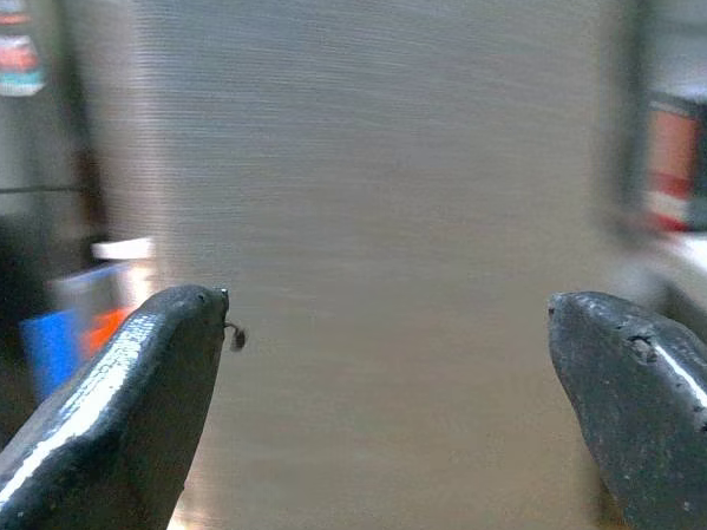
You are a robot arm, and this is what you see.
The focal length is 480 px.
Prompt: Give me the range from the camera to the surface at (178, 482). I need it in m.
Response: 0.077

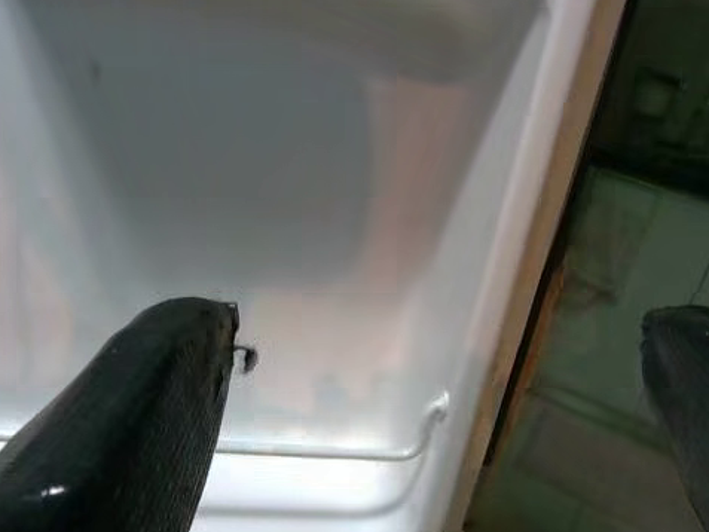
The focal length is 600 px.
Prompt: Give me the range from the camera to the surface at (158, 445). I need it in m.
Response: 0.072

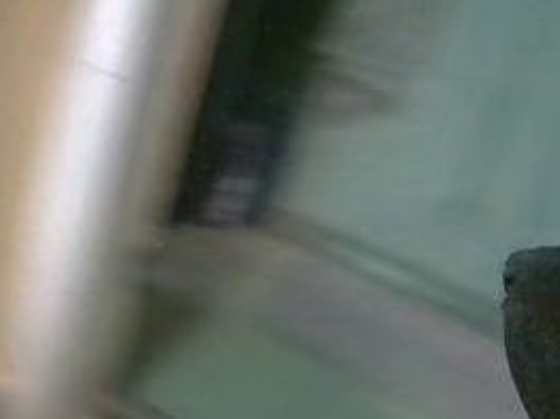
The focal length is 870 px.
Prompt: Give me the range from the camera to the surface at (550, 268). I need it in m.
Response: 0.097

